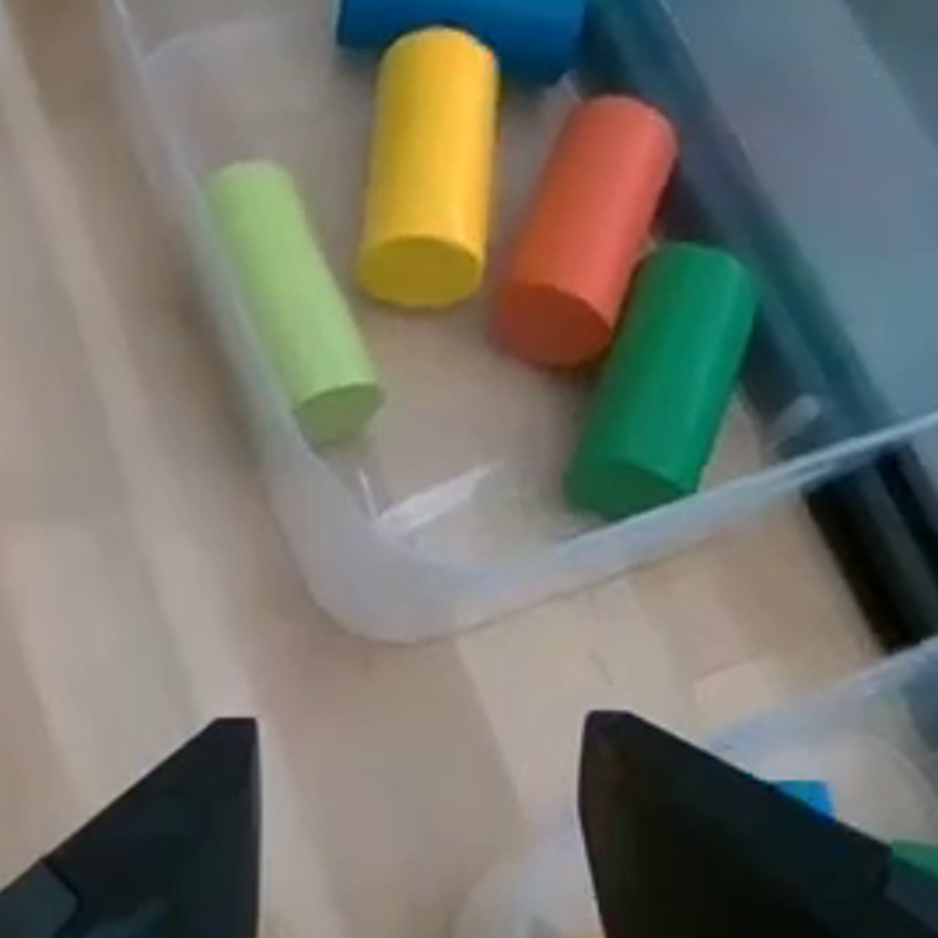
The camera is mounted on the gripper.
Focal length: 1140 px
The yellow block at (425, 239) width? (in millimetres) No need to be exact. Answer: 29 millimeters
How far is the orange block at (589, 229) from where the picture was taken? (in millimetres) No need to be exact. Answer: 268 millimeters
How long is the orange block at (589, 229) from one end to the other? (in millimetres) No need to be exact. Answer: 69 millimeters
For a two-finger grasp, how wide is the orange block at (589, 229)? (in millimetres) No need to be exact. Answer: 28 millimeters
